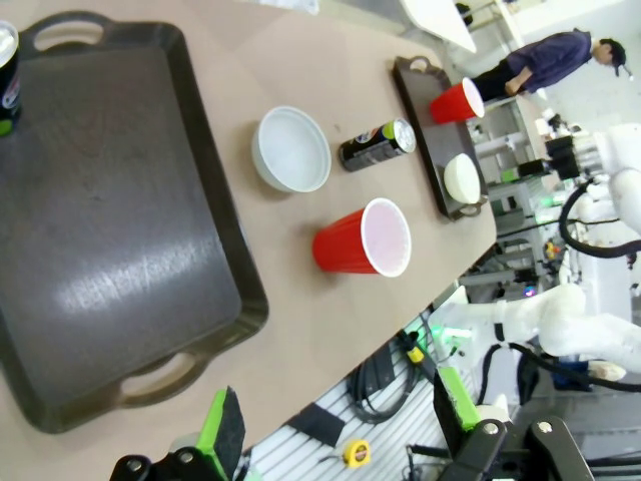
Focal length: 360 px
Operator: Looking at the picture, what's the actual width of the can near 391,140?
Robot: ~4.8 cm.
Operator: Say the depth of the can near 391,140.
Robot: ~48.0 cm.
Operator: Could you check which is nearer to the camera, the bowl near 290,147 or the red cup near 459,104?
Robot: The bowl.
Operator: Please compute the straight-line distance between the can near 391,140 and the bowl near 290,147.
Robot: ~13.7 cm.
